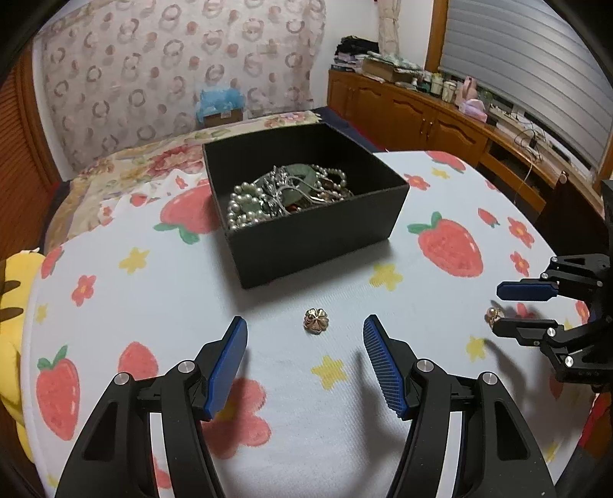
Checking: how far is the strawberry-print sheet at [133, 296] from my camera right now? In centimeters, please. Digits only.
14.6
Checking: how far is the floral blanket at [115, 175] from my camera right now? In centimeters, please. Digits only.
74.6
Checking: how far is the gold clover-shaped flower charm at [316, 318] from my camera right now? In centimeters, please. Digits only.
14.2
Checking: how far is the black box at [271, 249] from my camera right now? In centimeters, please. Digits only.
13.6
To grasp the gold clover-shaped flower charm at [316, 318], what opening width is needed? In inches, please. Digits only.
0.6
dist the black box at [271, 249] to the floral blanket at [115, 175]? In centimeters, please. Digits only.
109.8
